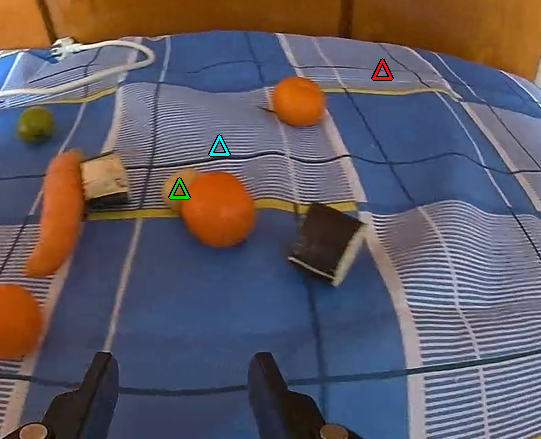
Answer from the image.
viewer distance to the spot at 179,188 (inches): 8.0
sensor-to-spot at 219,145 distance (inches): 10.3
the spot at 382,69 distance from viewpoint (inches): 14.8
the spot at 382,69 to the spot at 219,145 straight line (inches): 9.0
